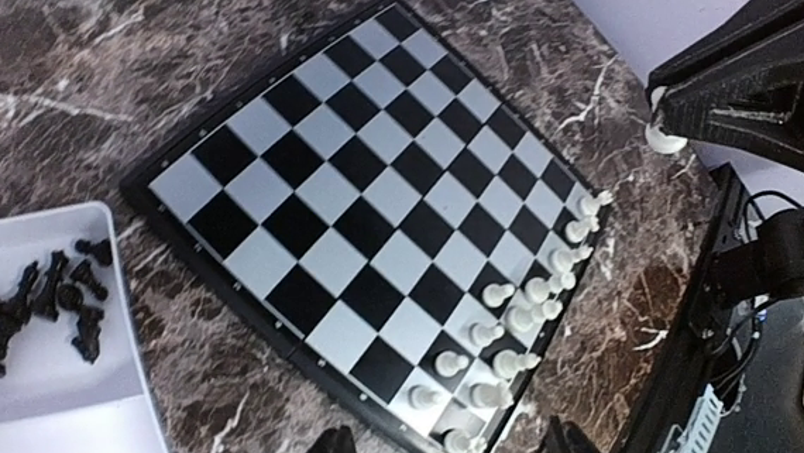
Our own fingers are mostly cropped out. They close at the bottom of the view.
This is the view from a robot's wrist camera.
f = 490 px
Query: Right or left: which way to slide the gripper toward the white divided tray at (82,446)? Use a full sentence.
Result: Relative to my fingers, the white divided tray at (82,446) is on my left.
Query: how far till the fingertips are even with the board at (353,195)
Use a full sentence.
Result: Depth-wise, along the approach, the board at (353,195) lies in front of the fingers by 21.9 centimeters.
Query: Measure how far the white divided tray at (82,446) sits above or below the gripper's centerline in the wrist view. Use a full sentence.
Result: The TCP, moving up or down in the tool frame to center on the white divided tray at (82,446), needs to go 11.4 centimeters down.
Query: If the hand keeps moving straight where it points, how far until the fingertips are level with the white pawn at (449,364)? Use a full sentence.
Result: The white pawn at (449,364) lies ahead of the gripper tips, along the gripper axis, by 15.9 centimeters.
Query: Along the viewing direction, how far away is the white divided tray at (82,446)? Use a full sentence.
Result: Along the camera's viewing axis, the white divided tray at (82,446) is 18.6 centimeters out.
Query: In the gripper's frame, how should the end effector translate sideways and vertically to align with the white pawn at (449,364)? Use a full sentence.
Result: The in-plane displacement from the gripper axis to the white pawn at (449,364) amounts to 0.3 centimeters to the right and 13.0 centimeters down.
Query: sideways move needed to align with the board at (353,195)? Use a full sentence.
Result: The lateral move that lines the hand up with the board at (353,195) is 5.9 centimeters to the left.
